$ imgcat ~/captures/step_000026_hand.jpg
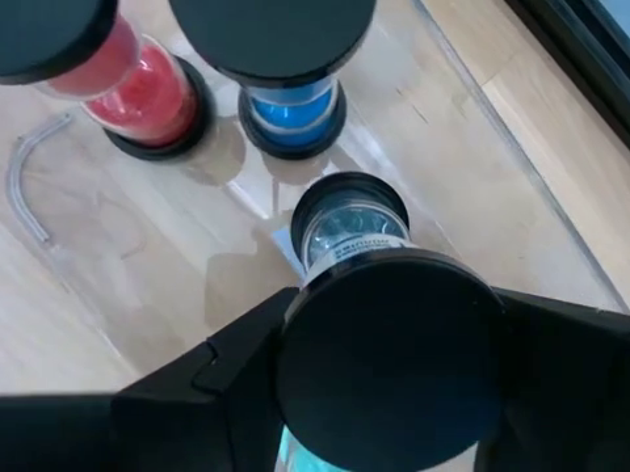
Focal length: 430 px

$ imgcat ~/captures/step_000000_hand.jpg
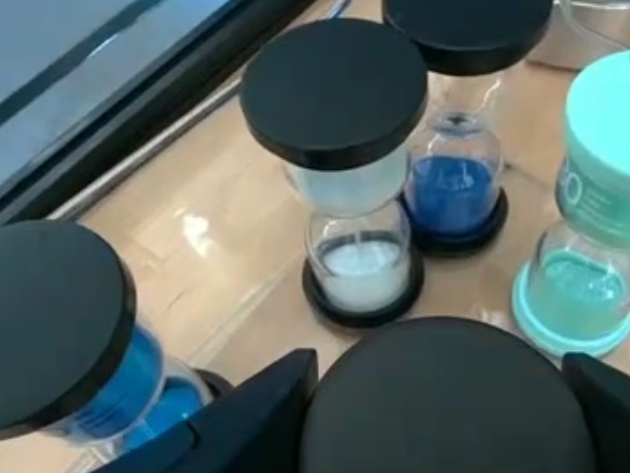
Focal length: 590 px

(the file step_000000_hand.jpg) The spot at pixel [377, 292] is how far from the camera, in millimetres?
206 mm
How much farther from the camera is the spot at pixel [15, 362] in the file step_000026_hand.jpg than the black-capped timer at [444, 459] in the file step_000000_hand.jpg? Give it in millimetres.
110 mm
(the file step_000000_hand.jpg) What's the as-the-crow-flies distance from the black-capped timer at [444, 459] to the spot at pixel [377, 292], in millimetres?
121 mm
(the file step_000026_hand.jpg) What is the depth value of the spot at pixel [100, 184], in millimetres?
195 mm
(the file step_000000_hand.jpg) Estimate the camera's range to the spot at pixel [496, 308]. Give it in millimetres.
216 mm
